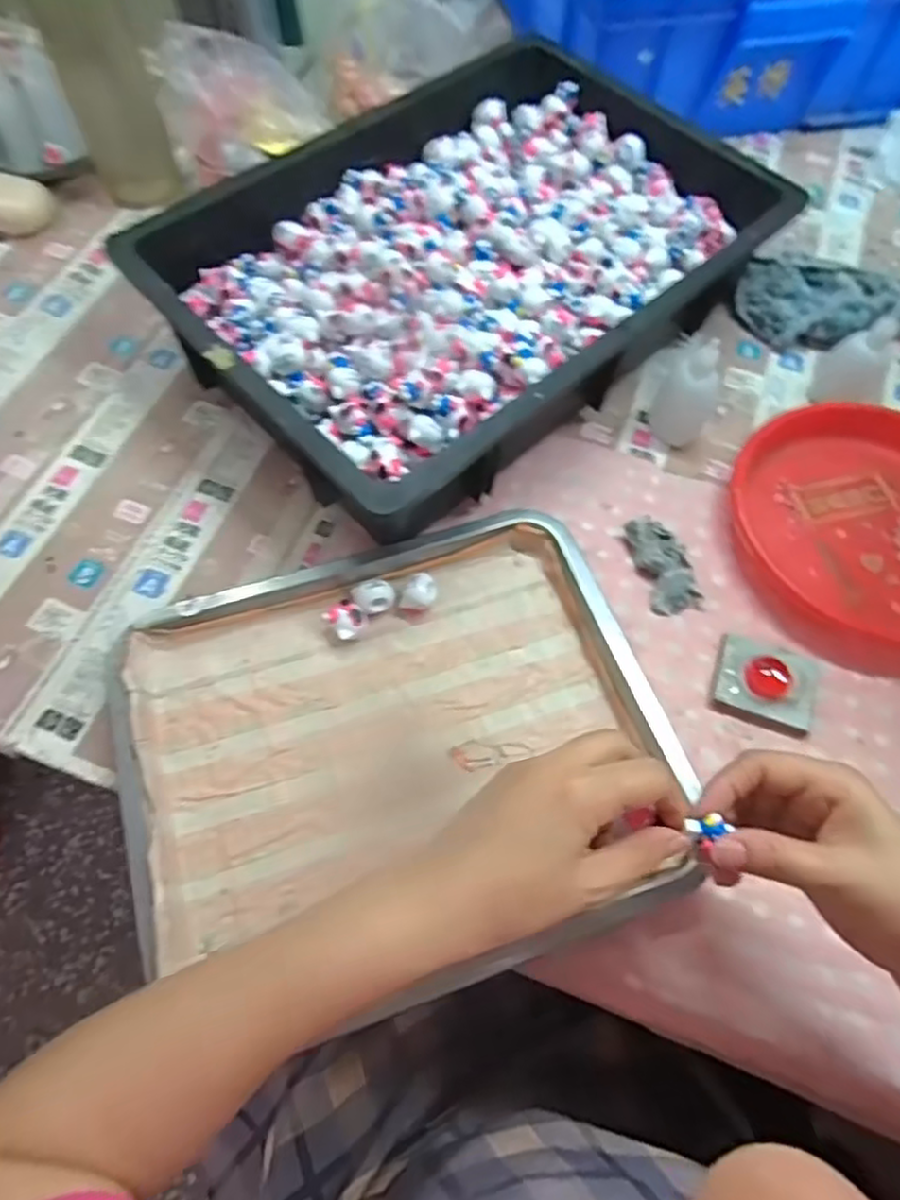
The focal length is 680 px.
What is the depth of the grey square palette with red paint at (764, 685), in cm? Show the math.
Edges: (713, 670), (816, 699)
True span ≈ 6.9 cm
Apparent span = sqrt((816 - 713)^2 + (699 - 670)^2) = 107 px
Depth = focal length * true span / apparent span = 680 * 6.9 / 107 = 43.9 cm
